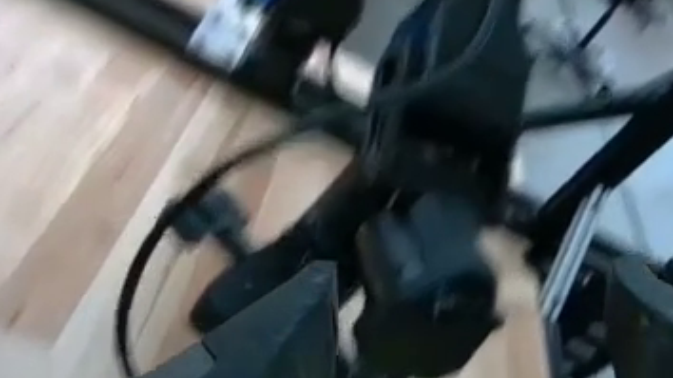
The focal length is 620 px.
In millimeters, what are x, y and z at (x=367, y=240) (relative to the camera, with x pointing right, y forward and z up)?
(16, 299, -25)

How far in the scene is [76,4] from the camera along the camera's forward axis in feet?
2.049

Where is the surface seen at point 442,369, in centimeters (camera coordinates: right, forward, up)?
(5.0, 28.7, -8.5)

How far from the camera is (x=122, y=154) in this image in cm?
52.7

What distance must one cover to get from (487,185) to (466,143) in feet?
0.093

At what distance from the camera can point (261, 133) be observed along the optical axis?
2.050 ft

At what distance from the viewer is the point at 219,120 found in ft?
1.998

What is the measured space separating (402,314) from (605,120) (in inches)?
17.27

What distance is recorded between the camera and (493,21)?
305 mm

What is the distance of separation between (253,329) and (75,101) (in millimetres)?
513

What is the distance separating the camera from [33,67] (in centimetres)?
54.7

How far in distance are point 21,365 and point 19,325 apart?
0.027 meters

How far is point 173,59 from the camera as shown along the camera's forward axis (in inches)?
25.19

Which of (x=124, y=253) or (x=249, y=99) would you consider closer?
(x=124, y=253)

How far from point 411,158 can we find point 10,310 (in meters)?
0.270

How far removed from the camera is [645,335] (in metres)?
0.083

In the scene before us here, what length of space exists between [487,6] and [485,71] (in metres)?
0.034

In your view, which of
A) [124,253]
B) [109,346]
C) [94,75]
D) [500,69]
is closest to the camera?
[500,69]

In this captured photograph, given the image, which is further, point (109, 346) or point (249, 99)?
point (249, 99)

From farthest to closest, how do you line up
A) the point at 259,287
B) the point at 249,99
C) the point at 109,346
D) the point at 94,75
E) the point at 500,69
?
the point at 249,99
the point at 94,75
the point at 109,346
the point at 259,287
the point at 500,69

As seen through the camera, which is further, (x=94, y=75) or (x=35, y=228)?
(x=94, y=75)

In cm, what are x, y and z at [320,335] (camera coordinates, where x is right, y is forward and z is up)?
(-0.2, 9.1, -2.1)

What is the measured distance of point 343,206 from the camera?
0.320 meters
